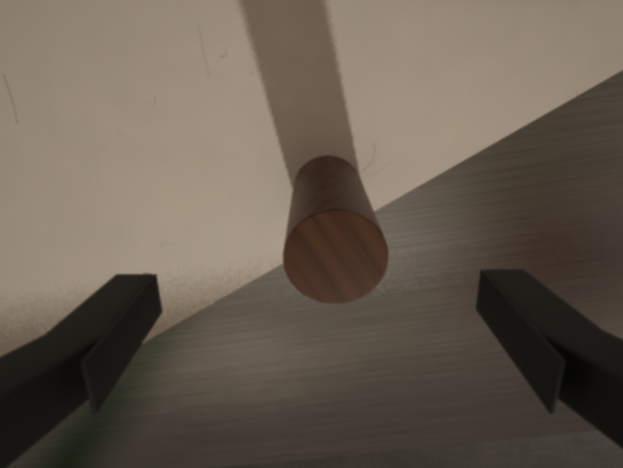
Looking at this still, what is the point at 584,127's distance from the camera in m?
0.18

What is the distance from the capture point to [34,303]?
0.22m

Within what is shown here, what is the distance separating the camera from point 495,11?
16.5 centimetres

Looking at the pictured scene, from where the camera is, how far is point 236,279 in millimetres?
216

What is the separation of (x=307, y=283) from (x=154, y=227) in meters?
0.11

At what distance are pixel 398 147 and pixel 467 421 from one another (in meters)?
0.18

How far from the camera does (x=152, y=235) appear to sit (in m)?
0.21

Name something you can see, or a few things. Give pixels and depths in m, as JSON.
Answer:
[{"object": "cylinder", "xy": [332, 234], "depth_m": 0.124}]

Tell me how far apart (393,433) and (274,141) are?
0.20m

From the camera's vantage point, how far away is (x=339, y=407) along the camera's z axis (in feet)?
0.82

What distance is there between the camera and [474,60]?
0.566ft

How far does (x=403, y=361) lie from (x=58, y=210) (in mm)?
202

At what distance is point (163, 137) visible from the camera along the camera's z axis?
18.6 centimetres

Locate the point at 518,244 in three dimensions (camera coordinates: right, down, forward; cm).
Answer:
(10.4, 0.5, 20.8)

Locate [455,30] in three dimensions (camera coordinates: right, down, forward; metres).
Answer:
(0.060, -0.085, 0.168)
